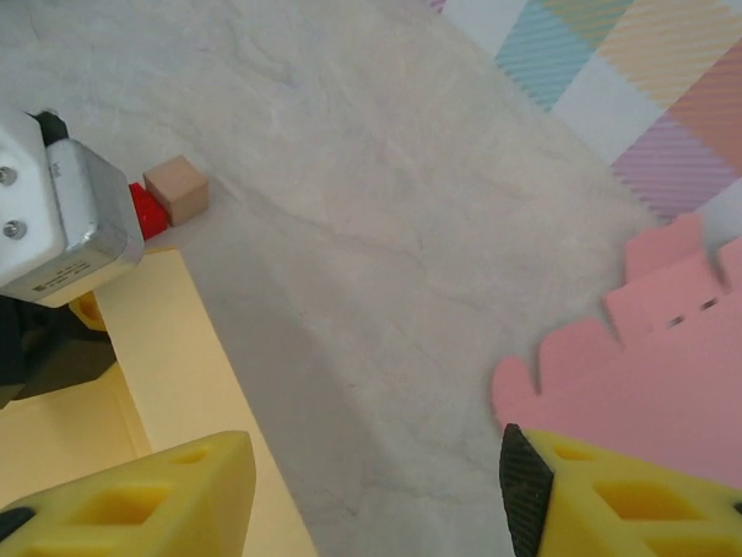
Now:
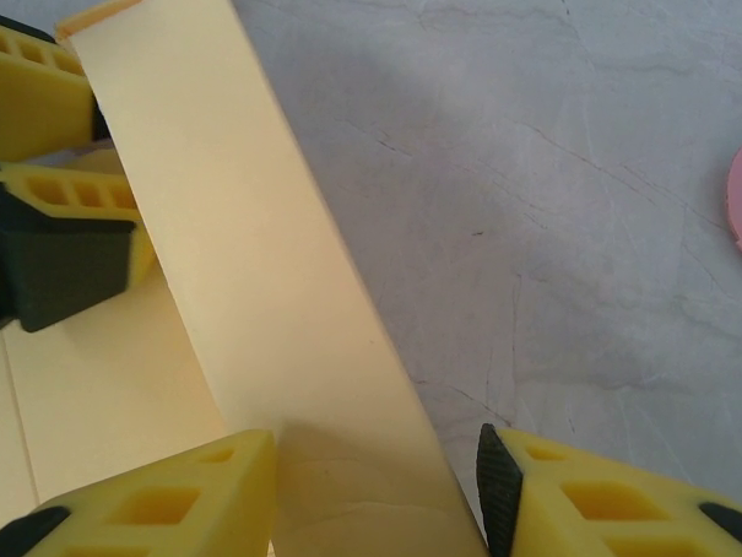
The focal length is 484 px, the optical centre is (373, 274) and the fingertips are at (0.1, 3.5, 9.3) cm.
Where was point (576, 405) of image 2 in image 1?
[397, 506]
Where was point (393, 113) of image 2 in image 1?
[310, 296]
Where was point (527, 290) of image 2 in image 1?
[377, 426]
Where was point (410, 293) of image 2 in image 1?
[303, 418]
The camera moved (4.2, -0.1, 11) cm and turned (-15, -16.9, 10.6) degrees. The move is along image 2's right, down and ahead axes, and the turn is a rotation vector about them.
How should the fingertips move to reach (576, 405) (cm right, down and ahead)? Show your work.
Match in image 1: (397, 506)
Lens distortion: small
Corrected for the turn = (397, 506) rotated by (15, 16.9, -10.6) degrees = (569, 354)
Disparity in y = 354 - 405 = -51 px
Pixels from centre = 354 - 274 = 80 px
Depth = (focal length * move down - pixels from centre * move ahead) / disparity = (484 * (-0.1) - 80 * 11) / (-51) = (-48.4 - 880) / (-51) = -928.4 / (-51) = 18.2 cm
Right of the camera = (x - centre x) * depth / focal length = (576 - 373) * 18.2 / 484 = 7.6 cm
Down from the camera = (y - centre y) * depth / focal length = (405 - 274) * 18.2 / 484 = 4.9 cm
From the fingertips = (right, down, depth) - fingertips = (7.6, 4.9, 18.2) - (0.1, 3.5, 9.3) = (7.5, 1.4, 8.9) cm
Is that point where the fingertips would close? no
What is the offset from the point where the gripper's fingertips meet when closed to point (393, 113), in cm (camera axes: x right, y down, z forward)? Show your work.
Match in image 1: (310, 296)
Lens distortion: small
Corrected for the turn = (310, 296) rotated by (15, 16.9, -10.6) degrees = (447, 165)
Disparity in x = 447 - 393 = 54 px
Pixels from centre = 447 - 373 = 74 px
Depth = (focal length * move right - pixels from centre * move ahead) / disparity = (484 * 4.2 - 74 * 11) / 54 = (2032.8 - 814) / 54 = 1218.8 / 54 = 22.6 cm
Right of the camera = (x - centre x) * depth / focal length = (393 - 373) * 22.6 / 484 = 0.9 cm
Down from the camera = (y - centre y) * depth / focal length = (113 - 274) * 22.6 / 484 = -7.5 cm
From the fingertips = (right, down, depth) - fingertips = (0.9, -7.5, 22.6) - (0.1, 3.5, 9.3) = (0.8, -11.0, 13.3) cm
Is that point where the fingertips would close? no
